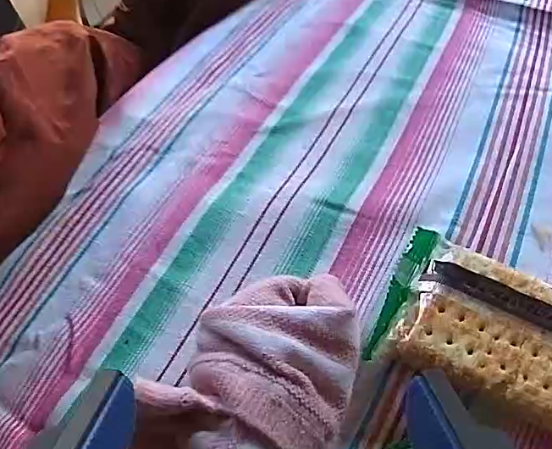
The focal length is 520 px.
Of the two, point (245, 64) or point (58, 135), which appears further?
point (245, 64)

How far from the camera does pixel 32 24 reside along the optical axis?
733mm

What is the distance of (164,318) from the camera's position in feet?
0.666

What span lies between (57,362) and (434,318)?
149mm

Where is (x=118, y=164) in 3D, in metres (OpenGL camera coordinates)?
(-0.084, 0.032, -0.267)

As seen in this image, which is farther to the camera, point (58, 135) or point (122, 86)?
point (122, 86)

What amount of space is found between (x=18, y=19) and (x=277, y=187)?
67.9 cm

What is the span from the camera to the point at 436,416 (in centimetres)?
9.4

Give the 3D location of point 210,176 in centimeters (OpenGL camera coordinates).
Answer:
(-3.2, 2.3, -25.0)

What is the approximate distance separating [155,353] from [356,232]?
0.095 m

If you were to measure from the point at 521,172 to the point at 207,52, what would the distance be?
0.692 feet

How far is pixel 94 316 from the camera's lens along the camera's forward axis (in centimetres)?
20.9

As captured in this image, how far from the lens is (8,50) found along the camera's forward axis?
290 millimetres

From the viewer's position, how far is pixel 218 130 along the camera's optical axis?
271mm

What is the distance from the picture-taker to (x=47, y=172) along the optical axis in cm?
24.9

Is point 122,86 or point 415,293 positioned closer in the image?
point 415,293

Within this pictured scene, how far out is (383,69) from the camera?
284mm

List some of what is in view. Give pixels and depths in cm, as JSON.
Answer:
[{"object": "pink sock", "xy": [273, 392], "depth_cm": 13.7}, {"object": "striped worktop", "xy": [535, 121], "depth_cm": 23.8}]
